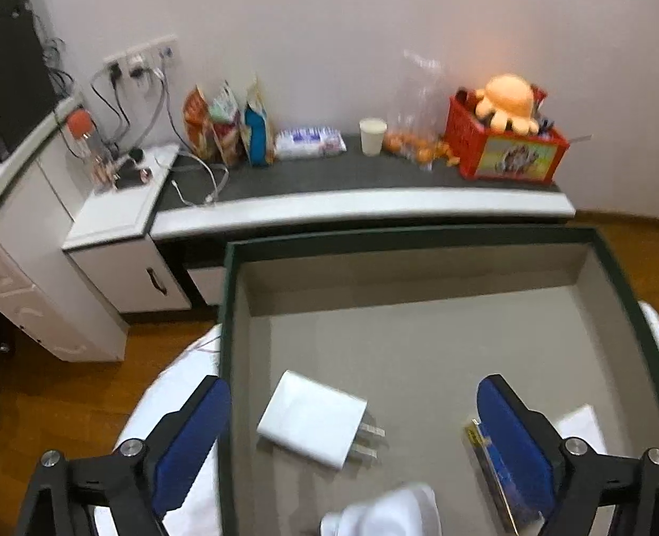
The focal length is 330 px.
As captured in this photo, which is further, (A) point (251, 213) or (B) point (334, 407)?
(A) point (251, 213)

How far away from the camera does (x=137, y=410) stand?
186 millimetres

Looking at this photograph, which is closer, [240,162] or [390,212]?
[390,212]

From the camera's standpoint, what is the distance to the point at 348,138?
937mm

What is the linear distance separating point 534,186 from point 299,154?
2.288 ft

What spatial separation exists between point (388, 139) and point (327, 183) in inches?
9.34

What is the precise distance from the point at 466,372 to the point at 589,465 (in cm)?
14.7

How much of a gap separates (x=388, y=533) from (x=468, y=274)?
0.181 m

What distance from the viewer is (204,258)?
2.714 ft

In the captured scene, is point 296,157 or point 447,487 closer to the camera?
point 447,487

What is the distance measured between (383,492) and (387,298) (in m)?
0.129

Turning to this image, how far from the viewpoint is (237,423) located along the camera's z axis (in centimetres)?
15.2

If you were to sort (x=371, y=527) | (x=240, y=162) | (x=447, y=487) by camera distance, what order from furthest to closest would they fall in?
1. (x=240, y=162)
2. (x=447, y=487)
3. (x=371, y=527)

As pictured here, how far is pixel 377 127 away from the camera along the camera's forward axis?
83.9 centimetres

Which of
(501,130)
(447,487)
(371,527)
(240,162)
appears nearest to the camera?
(371,527)

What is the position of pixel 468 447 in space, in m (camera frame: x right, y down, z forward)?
(0.083, 0.107, 0.162)

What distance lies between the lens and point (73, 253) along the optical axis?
0.701 meters

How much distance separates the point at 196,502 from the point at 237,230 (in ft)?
2.142

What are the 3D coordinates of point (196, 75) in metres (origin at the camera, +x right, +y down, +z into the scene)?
(-0.379, -0.543, 0.750)

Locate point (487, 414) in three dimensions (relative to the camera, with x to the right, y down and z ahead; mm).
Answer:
(52, 49, 92)

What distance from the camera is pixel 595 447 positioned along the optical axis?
131 mm

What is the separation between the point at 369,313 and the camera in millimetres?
222

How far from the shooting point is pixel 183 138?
2.944 feet
